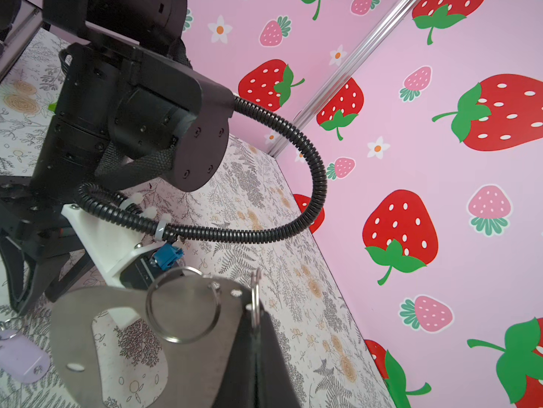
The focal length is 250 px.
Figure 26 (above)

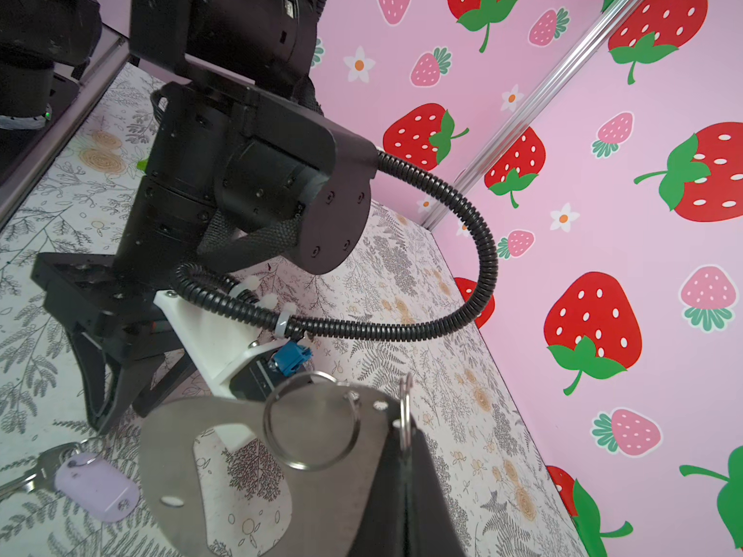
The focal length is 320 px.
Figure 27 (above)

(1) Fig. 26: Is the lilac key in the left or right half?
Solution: left
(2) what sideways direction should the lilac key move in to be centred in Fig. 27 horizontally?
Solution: right
